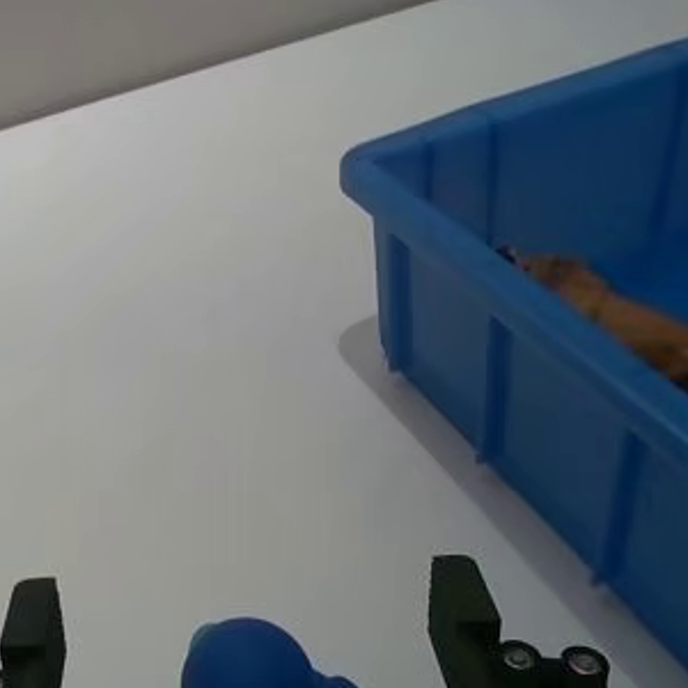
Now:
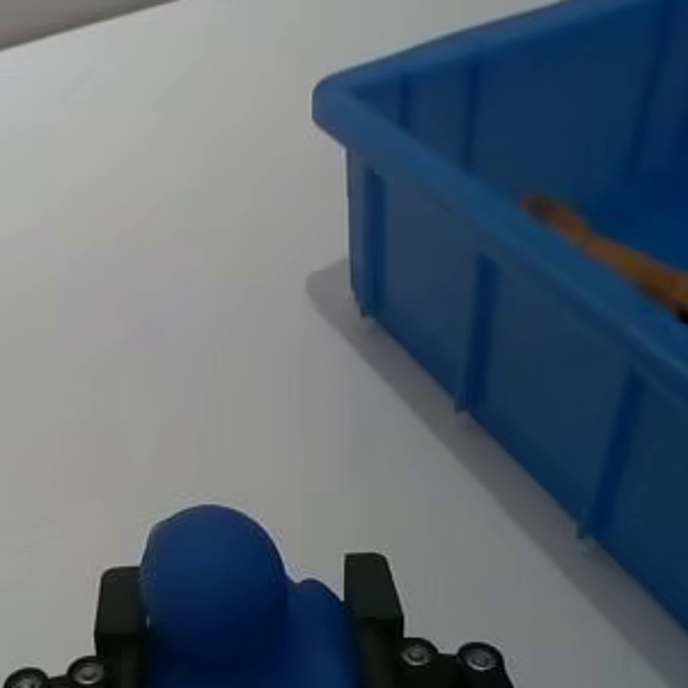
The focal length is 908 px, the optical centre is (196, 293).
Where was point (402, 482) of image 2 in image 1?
[425, 530]
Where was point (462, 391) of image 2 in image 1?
[482, 443]
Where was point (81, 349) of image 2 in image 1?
[125, 399]
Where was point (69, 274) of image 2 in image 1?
[115, 327]
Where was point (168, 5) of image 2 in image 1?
[212, 67]
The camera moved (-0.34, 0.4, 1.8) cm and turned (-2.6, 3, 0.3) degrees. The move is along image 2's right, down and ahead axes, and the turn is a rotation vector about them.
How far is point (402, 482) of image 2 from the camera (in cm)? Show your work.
In image 1: (425, 530)
Lens distortion: small
Corrected for the turn = (425, 530) rotated by (2.6, -3, -0.3) degrees = (374, 483)
Parallax in x = 374 - 402 = -28 px
Pixels from centre = 374 - 196 = 178 px
Depth = (focal length * move right - pixels from centre * move ahead) / parallax = (908 * (-0.34) - 178 * 1.8) / (-28) = (-308.72 - 320.4) / (-28) = -629.12 / (-28) = 22.5 cm
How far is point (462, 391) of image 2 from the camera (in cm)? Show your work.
In image 1: (482, 443)
Lens distortion: small
Corrected for the turn = (482, 443) rotated by (2.6, -3, -0.3) degrees = (430, 398)
Parallax in x = 430 - 462 = -32 px
Pixels from centre = 430 - 196 = 234 px
Depth = (focal length * move right - pixels from centre * move ahead) / parallax = (908 * (-0.34) - 234 * 1.8) / (-32) = (-308.72 - 421.2) / (-32) = -729.92 / (-32) = 22.8 cm
